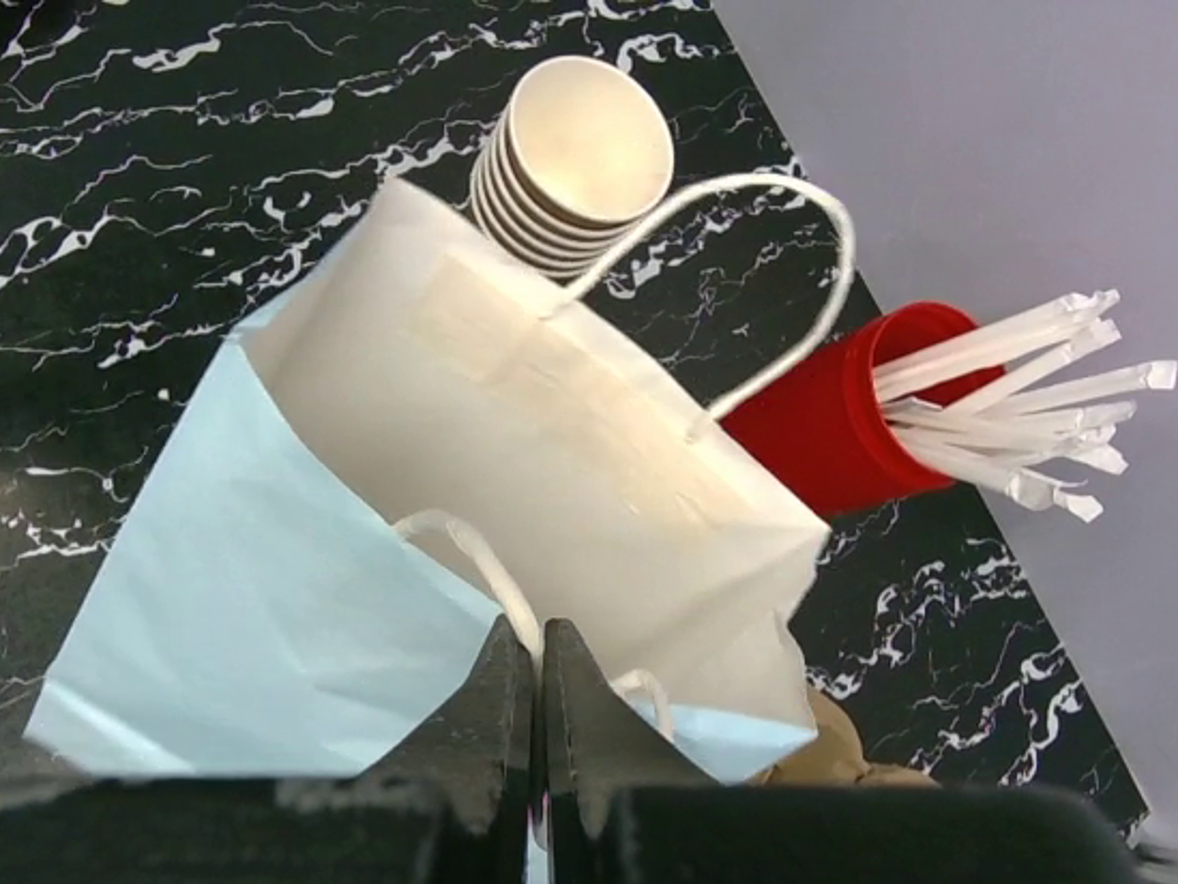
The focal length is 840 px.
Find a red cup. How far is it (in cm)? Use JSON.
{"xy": [818, 430], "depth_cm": 49.1}
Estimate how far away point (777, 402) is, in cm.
53.1
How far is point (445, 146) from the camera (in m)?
0.555
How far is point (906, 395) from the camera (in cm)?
52.6
